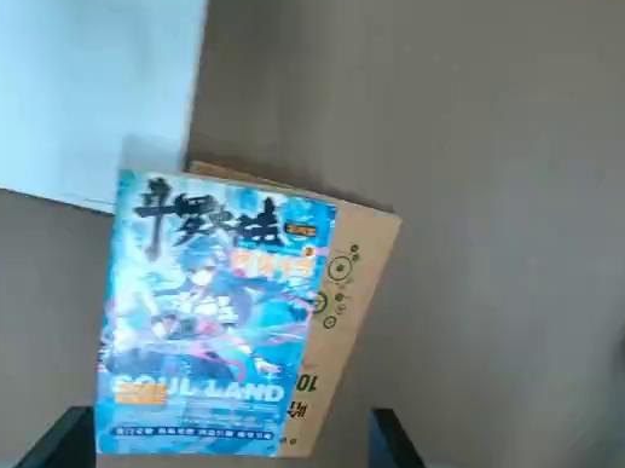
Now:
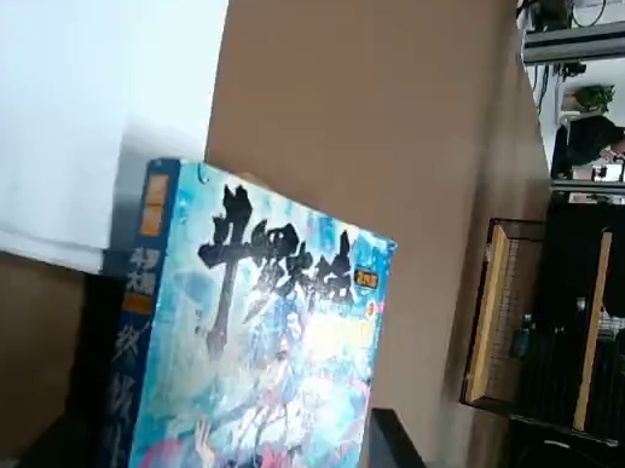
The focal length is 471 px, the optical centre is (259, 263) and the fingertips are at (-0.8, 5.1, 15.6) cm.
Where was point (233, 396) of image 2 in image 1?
[170, 282]
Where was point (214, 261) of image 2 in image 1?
[145, 214]
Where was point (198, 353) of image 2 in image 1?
[140, 257]
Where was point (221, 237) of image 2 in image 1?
[149, 203]
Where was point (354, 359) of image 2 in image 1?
[289, 283]
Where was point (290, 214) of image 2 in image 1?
[209, 189]
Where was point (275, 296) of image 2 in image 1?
[199, 235]
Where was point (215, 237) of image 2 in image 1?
[145, 203]
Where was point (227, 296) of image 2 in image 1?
[159, 232]
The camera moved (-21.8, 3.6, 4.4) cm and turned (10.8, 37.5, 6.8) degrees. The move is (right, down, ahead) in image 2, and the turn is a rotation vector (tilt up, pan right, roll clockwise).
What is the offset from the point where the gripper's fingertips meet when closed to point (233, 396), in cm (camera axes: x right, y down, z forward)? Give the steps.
Same point in image 1: (170, 282)
Lens distortion: small
Without the rotation = (170, 282) rotated by (-10.8, -37.5, -6.8) degrees = (-269, 450)
Parallax in x = -269 − 233 = -502 px
Pixels from centre = -269 − 259 = -528 px
Depth = (focal length × move right − pixels from centre × move ahead) / parallax = (471 × (-21.8) − (-528) × 4.4) / (-502) = (-10267.8 − (-2323.2)) / (-502) = -7944.6 / (-502) = 15.8 cm
Right of the camera = (x − centre x) × depth / focal length = (233 − 259) × 15.8 / 471 = -0.9 cm
Down from the camera = (y − centre y) × depth / focal length = (396 − 263) × 15.8 / 471 = 4.5 cm
From the fingertips = (right, down, depth) − fingertips = (-0.9, 4.5, 15.8) − (-0.8, 5.1, 15.6) = (-0.1, -0.6, 0.2) cm
Is that point where the fingertips would close? yes
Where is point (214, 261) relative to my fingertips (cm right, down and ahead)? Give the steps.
Same point in image 1: (145, 214)
Lens distortion: small
Without the rotation = (145, 214) rotated by (-10.8, -37.5, -6.8) degrees = (-328, 352)
Parallax in x = -328 − 214 = -542 px
Pixels from centre = -328 − 259 = -587 px
Depth = (focal length × move right − pixels from centre × move ahead) / parallax = (471 × (-21.8) − (-587) × 4.4) / (-542) = (-10267.8 − (-2582.8)) / (-542) = -7685 / (-542) = 14.2 cm
Right of the camera = (x − centre x) × depth / focal length = (214 − 259) × 14.2 / 471 = -1.4 cm
Down from the camera = (y − centre y) × depth / focal length = (261 − 263) × 14.2 / 471 = -0.1 cm
From the fingertips = (right, down, depth) − fingertips = (-1.4, -0.1, 14.2) − (-0.8, 5.1, 15.6) = (-0.6, -5.2, -1.4) cm
Is that point where the fingertips would close? no
